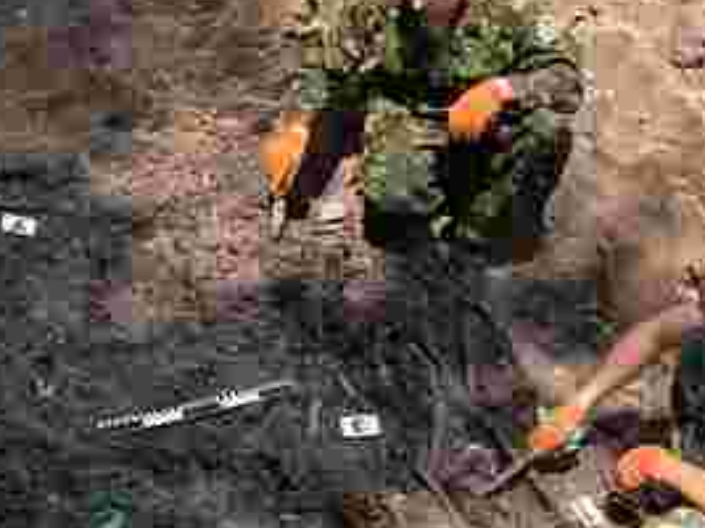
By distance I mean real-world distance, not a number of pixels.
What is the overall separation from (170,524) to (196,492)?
181 mm

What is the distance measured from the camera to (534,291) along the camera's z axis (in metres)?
5.14

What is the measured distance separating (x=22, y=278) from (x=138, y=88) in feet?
3.60

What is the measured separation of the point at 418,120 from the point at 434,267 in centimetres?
62

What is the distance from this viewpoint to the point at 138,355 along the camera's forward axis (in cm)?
463

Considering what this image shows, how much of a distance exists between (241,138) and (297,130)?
40cm

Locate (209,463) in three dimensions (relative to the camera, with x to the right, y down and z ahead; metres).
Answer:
(-0.50, 0.70, 4.30)

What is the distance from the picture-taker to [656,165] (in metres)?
5.09

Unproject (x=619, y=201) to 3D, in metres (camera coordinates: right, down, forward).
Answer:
(1.08, -0.25, 5.13)

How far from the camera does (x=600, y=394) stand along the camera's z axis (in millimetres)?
4116

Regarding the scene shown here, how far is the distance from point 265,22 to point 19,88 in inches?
44.4

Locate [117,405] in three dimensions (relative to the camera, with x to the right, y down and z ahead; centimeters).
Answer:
(-85, 51, 442)

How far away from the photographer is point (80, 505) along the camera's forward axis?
3.98 meters

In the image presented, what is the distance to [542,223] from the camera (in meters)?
5.24

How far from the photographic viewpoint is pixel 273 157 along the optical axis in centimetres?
511

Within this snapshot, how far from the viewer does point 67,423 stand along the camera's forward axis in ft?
14.1

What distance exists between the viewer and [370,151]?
508 centimetres

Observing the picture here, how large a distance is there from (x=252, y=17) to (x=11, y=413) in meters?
2.18
